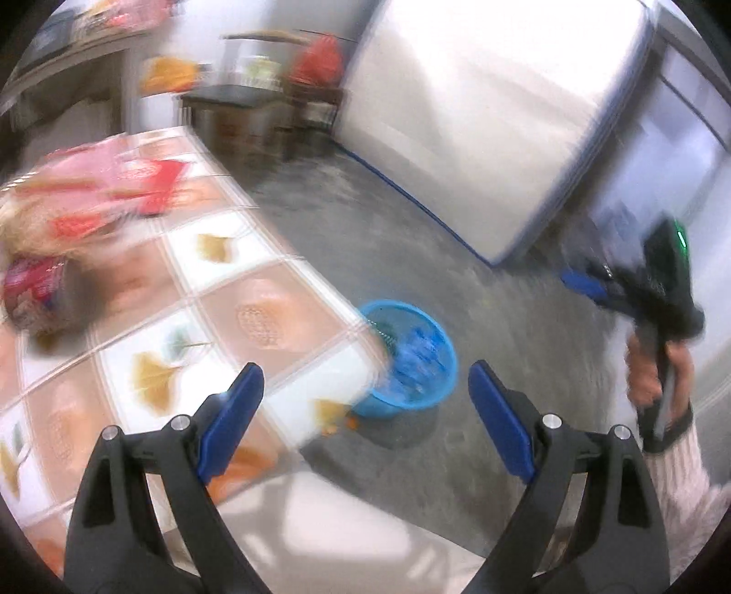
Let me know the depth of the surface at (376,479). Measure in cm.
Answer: 53.6 cm
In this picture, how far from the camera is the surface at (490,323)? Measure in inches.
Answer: 39.6 in
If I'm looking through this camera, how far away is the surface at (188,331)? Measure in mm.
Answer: 176 mm
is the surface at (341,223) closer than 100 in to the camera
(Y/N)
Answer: Y
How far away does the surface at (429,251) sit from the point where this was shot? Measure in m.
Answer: 1.189 m
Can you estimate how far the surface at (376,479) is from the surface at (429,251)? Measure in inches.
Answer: 36.5 in
